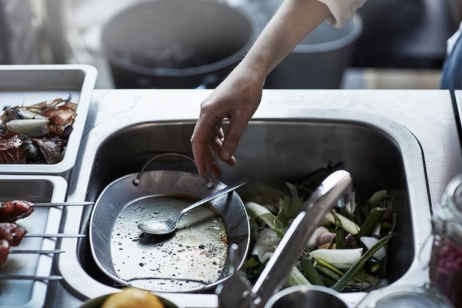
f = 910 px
Input: What distance is the spring onion at 360,263 from the camera at? Answer in m. Return JSON.
Output: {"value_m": 1.52}
Input: How long is the roasted vegetable at 29,127 physically? Answer in m. Return JSON.
Output: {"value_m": 0.08}
Input: What width must the gripper clear to close on the roasted vegetable at 29,127? Answer in m. Return JSON.
Output: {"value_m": 0.03}
